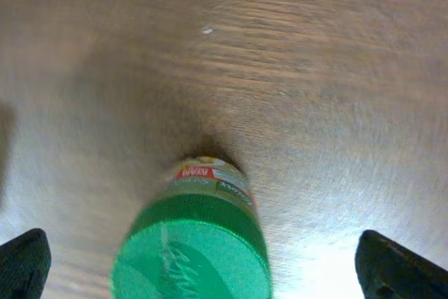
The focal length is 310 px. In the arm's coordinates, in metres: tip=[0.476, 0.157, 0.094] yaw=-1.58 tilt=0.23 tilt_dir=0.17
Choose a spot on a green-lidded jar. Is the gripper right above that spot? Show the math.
Green-lidded jar: at (193, 262)
Spot straight below the gripper: (201, 212)
Gap right in the image ≈ -0.003 m
Gap up in the image ≈ -0.016 m
Image right, in the arm's axes = (cos(yaw), sin(yaw)) = (cos(-1.58), sin(-1.58)) = (-0.009, -1.000)
Image up, in the arm's axes = (-sin(yaw), cos(yaw)) = (1.000, -0.009)
Move = gap right × image right + gap up × image up = -0.003 × (-0.009, -1.000) + (-0.016) × (1.000, -0.009) = (-0.016, 0.003) m
Goal = tip + move = (0.476, 0.157) + (-0.016, 0.003) = (0.460, 0.160) m
Distance to move = √((-0.016)² + 0.003²) = 0.016 m
Lined up (within 0.02 m)? 0.016 < 0.02, so yes
